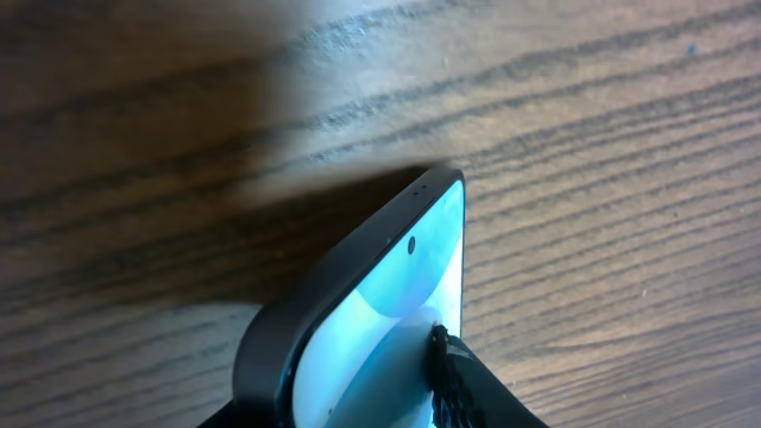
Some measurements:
How close are the fingertips to the phone, distance-wise in meters? Round it.
Answer: 0.04
